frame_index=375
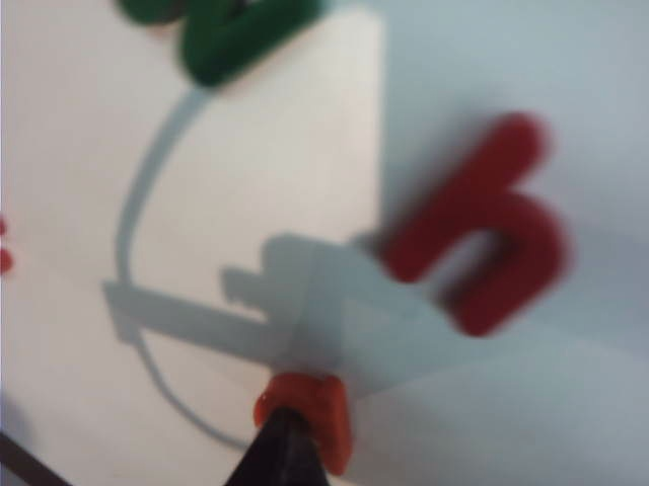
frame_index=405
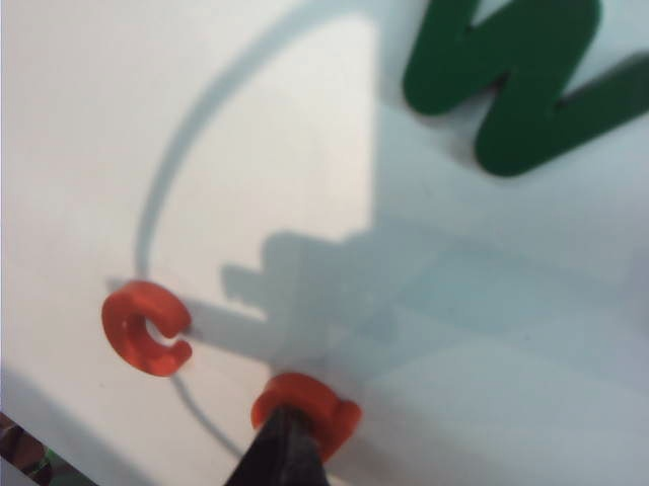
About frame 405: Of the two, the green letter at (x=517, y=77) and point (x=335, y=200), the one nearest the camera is the green letter at (x=517, y=77).
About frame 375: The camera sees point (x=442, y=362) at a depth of 8 cm.
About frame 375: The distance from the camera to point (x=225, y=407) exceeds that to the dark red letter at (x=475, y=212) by 5 cm.
